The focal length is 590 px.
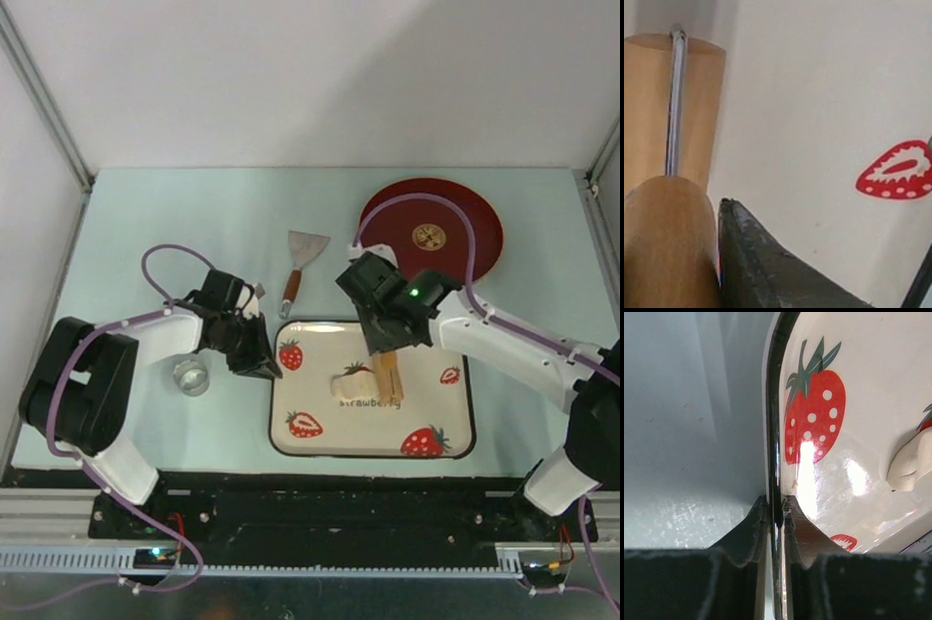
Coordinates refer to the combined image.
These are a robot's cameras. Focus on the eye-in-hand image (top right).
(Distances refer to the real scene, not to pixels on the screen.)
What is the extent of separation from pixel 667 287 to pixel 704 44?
0.141m

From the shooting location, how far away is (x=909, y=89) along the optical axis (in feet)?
0.917

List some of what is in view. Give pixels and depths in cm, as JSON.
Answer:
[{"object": "light wooden rolling pin", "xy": [644, 116], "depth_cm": 21.0}, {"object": "cream rectangular strawberry-printed tray", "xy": [905, 62], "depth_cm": 27.4}]

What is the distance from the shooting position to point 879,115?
0.281 m

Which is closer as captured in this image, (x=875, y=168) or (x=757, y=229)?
(x=757, y=229)

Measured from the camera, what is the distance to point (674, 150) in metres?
0.212

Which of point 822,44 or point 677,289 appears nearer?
point 677,289

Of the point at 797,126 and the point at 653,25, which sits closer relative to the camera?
the point at 653,25

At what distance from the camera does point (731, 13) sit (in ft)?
0.808

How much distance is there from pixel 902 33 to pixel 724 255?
0.175 metres

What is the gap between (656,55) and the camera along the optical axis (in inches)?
8.08

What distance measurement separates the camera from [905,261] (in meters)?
0.311

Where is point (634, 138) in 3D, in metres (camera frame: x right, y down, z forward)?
(-0.054, -0.006, 0.213)

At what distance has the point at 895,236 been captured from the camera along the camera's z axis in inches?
12.07

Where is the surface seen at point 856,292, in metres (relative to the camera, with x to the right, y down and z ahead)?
(0.038, 0.071, 0.314)

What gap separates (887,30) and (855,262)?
116 millimetres

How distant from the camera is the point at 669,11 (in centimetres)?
23.9

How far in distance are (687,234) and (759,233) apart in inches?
0.88
